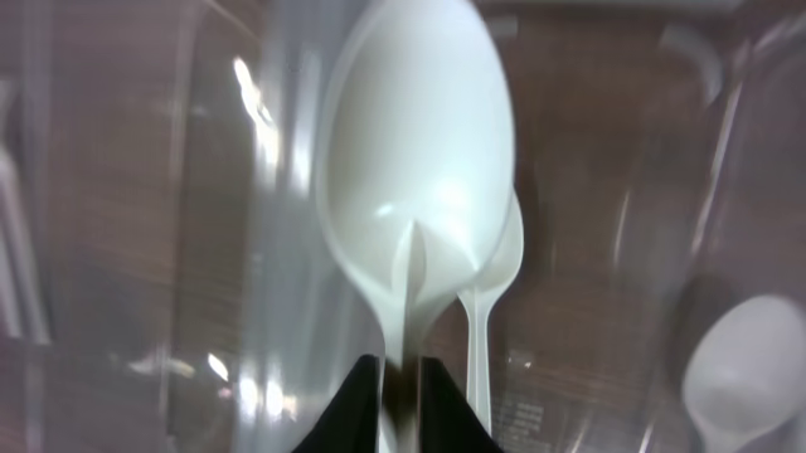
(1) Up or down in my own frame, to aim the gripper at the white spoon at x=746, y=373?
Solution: Down.
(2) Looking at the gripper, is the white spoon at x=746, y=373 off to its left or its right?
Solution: Right.
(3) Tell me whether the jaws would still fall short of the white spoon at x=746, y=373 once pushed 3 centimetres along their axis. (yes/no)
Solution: Yes.
